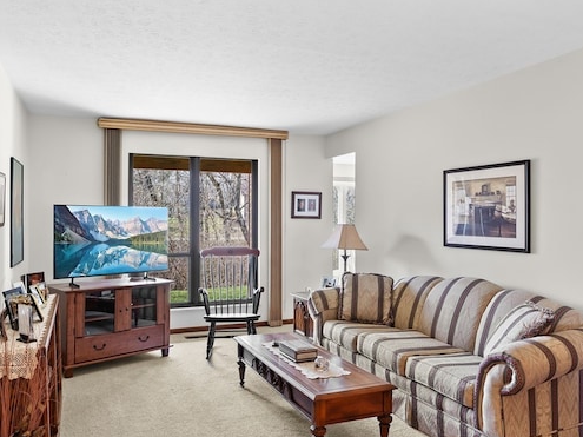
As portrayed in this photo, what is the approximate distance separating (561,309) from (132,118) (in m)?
4.41

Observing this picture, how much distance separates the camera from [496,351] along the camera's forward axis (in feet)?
9.21

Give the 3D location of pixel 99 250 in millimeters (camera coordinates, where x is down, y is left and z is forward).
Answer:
(307, 1855, 4616)

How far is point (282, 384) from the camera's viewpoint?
3192mm

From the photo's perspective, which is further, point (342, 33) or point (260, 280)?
point (260, 280)

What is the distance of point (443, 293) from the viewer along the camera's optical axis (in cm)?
408

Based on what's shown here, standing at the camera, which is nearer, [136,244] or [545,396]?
[545,396]

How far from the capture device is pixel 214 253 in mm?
5495

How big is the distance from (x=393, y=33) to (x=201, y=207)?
3603 millimetres

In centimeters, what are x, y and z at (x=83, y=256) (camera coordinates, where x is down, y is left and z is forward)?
(36, 197, 450)

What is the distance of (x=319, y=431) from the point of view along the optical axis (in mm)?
2705

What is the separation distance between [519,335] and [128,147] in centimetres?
433

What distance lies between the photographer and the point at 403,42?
3.16 meters

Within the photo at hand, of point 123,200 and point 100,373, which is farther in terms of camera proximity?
point 123,200

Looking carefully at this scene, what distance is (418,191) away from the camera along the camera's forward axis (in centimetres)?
483

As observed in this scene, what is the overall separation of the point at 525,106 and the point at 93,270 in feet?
13.0

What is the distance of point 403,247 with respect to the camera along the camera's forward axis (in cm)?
504

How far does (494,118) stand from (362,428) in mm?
2571

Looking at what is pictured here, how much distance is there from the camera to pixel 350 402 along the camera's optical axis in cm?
280

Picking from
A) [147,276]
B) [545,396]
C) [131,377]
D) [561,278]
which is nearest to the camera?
[545,396]

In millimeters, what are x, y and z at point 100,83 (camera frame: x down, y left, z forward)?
(-1107, 1561, 3910)

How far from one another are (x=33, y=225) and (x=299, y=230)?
3.17 metres

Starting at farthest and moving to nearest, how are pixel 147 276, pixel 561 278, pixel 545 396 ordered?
pixel 147 276
pixel 561 278
pixel 545 396
